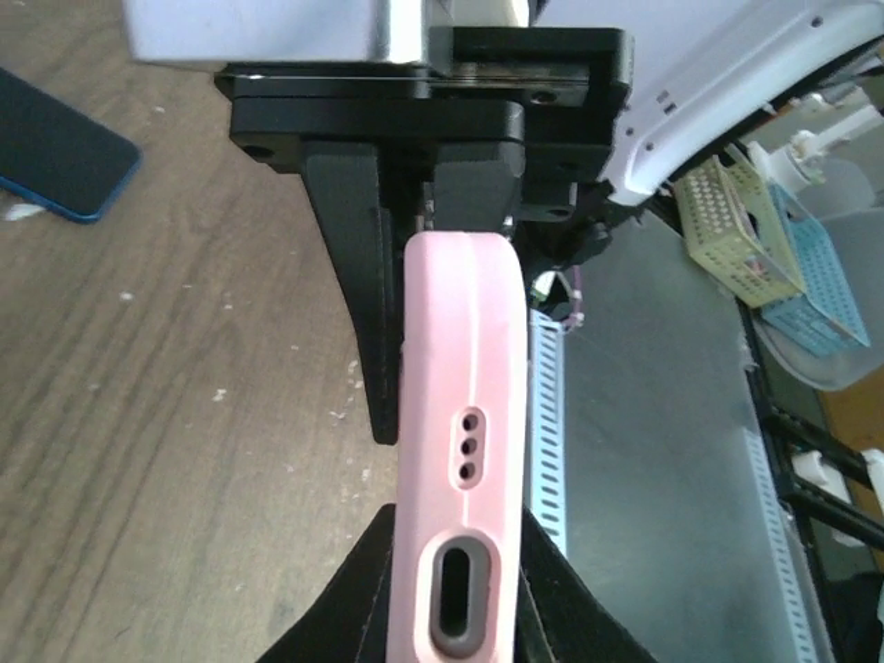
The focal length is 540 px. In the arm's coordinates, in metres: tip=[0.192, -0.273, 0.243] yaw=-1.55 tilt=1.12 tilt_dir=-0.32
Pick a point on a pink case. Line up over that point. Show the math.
Pink case: at (464, 351)
Going straight down, the gripper lands at: (172, 628)
Gap right in the image ~ -0.025 m, after correcting for the viewing angle (in raw pixels, the point is right of the landing spot)
Gap up in the image ~ 0.009 m
Image right, in the arm's axes = (cos(yaw), sin(yaw)) = (cos(-1.55), sin(-1.55)) = (0.021, -1.000)
Image up, in the arm's axes = (-sin(yaw), cos(yaw)) = (1.000, 0.021)
Move = gap right * image right + gap up * image up = -0.025 * (0.021, -1.000) + 0.009 * (1.000, 0.021) = (0.008, 0.025) m
New position = tip + move = (0.192, -0.273) + (0.008, 0.025) = (0.200, -0.248) m
Length of the move = sqrt(0.008**2 + 0.025**2) = 0.026 m
Lined up to begin with (within 0.02 m)? 0.026 >= 0.02, so no
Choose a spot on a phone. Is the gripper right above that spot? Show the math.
Phone: at (65, 162)
Going straight down, the gripper lands at: (172, 628)
Gap right in the image ~ -0.124 m
Gap up in the image ~ 0.238 m
Image right, in the arm's axes = (cos(yaw), sin(yaw)) = (cos(-1.55), sin(-1.55)) = (0.021, -1.000)
Image up, in the arm's axes = (-sin(yaw), cos(yaw)) = (1.000, 0.021)
Move = gap right * image right + gap up * image up = -0.124 * (0.021, -1.000) + 0.238 * (1.000, 0.021) = (0.235, 0.129) m
New position = tip + move = (0.192, -0.273) + (0.235, 0.129) = (0.427, -0.144) m
Length of the move = sqrt(0.235**2 + 0.129**2) = 0.268 m
Lined up (within 0.02 m)? 0.268 >= 0.02, so no
